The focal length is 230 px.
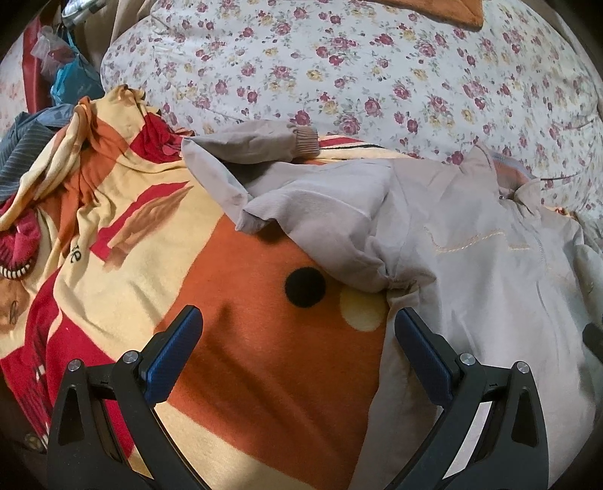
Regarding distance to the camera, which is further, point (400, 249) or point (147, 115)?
point (147, 115)

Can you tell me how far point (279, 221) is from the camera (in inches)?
5.06

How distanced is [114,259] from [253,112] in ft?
0.992

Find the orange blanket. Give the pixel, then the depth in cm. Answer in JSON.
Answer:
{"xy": [263, 357], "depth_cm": 12.2}

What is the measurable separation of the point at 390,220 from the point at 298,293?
85 millimetres

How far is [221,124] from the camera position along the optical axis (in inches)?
13.83

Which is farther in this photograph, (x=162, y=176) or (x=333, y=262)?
(x=162, y=176)

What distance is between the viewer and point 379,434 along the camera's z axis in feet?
0.278

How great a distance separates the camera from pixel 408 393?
0.092 meters

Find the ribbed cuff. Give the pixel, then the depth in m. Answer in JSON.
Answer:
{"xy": [303, 141], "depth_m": 0.271}

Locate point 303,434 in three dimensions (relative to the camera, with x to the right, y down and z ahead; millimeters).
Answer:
(3, 97, 92)

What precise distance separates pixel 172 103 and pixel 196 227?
0.347 m

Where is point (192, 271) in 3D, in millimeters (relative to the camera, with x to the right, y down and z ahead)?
(-82, 18, 166)

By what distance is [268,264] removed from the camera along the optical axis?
0.169m

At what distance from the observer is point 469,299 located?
0.118 m

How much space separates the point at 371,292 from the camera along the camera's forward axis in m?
0.147

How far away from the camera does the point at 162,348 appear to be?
7.3cm

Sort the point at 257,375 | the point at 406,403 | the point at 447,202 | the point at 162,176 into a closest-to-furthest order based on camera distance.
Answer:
the point at 406,403 → the point at 257,375 → the point at 447,202 → the point at 162,176

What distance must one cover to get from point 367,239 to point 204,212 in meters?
0.152
